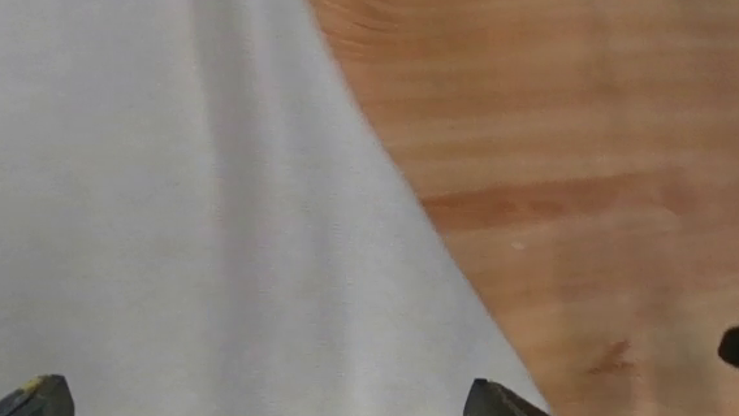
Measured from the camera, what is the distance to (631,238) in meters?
0.34

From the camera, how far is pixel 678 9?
37.6 cm

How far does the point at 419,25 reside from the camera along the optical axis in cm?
31.2

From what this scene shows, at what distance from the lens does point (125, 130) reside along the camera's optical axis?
253mm

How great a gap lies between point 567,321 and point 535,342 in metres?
0.02

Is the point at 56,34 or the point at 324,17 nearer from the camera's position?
the point at 56,34

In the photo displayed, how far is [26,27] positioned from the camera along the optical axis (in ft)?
0.80

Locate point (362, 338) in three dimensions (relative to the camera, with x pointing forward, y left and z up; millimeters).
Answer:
(281, 3, -44)

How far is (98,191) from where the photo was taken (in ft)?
0.81

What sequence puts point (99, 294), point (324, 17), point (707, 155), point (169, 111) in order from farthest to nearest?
point (707, 155), point (324, 17), point (169, 111), point (99, 294)

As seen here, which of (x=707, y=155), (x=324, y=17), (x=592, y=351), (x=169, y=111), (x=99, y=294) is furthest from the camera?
(x=707, y=155)

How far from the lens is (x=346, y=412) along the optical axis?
0.27 metres

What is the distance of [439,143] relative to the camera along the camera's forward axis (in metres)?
0.31

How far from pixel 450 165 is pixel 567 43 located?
7.6cm

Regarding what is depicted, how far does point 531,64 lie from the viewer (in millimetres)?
333

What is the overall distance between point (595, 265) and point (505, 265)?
4.2cm

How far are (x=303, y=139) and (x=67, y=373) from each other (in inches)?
4.22

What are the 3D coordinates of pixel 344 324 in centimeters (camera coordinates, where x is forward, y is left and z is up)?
(27.8, 0.9, -3.9)

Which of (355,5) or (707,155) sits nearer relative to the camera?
(355,5)

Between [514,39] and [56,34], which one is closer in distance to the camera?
[56,34]

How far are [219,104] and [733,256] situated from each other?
8.99 inches

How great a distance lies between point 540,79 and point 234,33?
0.12 metres

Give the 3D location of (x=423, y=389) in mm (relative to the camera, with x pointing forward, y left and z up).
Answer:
(289, -18, -62)
